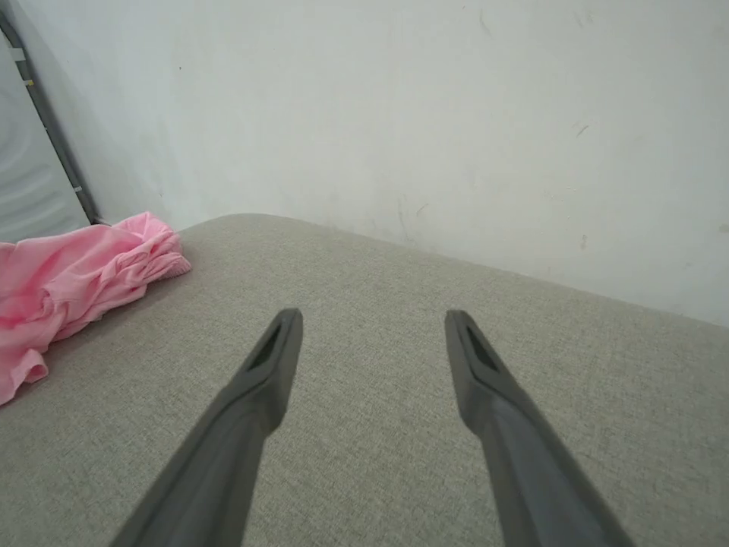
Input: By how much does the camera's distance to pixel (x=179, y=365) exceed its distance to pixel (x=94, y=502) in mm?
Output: 78mm.
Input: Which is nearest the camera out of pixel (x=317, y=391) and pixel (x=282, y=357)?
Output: Pixel (x=282, y=357).
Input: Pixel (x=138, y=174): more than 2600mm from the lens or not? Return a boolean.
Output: False
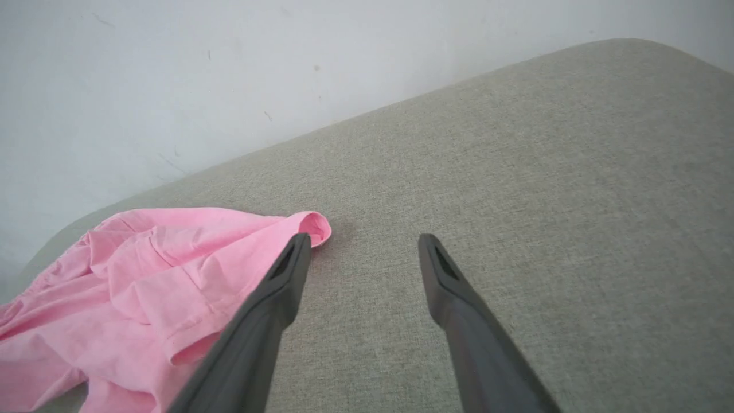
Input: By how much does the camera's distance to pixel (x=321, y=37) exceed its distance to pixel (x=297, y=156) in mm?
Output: 70mm.
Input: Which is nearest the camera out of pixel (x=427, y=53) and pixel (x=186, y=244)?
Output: Pixel (x=186, y=244).
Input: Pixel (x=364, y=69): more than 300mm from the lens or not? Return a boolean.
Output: True
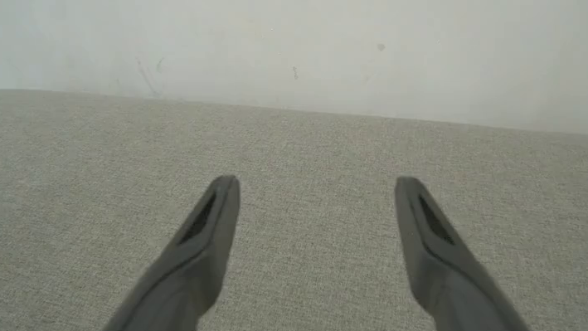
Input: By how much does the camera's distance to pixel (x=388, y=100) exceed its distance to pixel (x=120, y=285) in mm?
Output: 311mm.
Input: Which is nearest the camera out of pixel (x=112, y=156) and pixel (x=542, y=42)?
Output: Pixel (x=112, y=156).
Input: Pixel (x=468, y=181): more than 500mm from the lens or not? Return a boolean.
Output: False
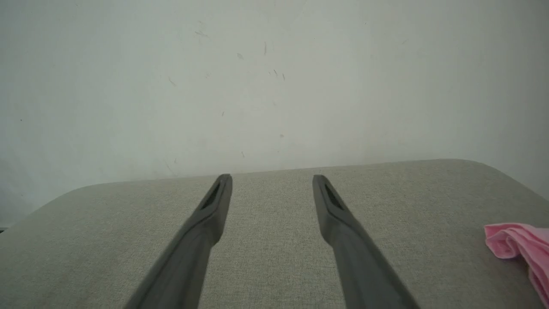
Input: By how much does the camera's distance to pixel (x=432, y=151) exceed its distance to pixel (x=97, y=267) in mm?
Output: 266mm.
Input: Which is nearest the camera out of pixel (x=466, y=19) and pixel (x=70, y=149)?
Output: Pixel (x=466, y=19).
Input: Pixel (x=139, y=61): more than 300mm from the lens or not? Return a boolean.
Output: True
